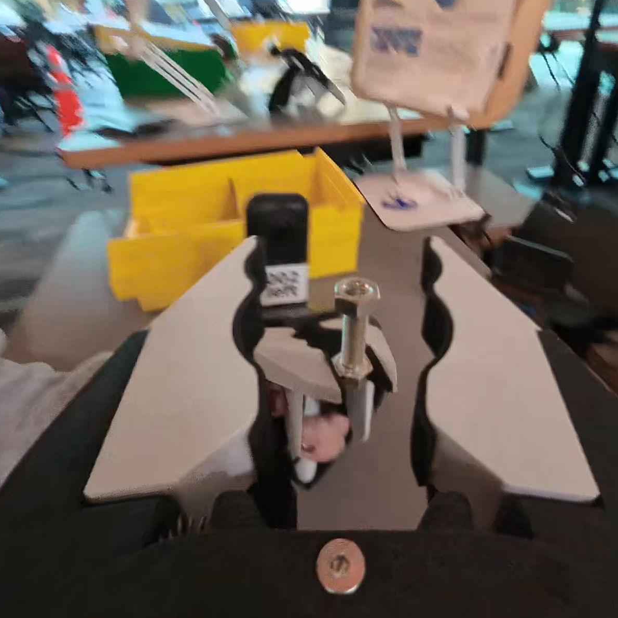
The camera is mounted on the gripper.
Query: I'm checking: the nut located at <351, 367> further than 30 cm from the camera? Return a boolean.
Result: False
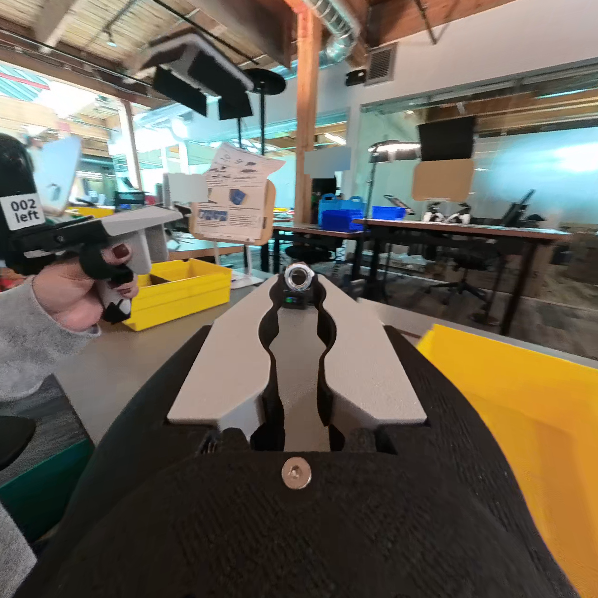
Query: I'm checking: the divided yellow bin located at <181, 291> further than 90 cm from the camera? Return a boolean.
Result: False
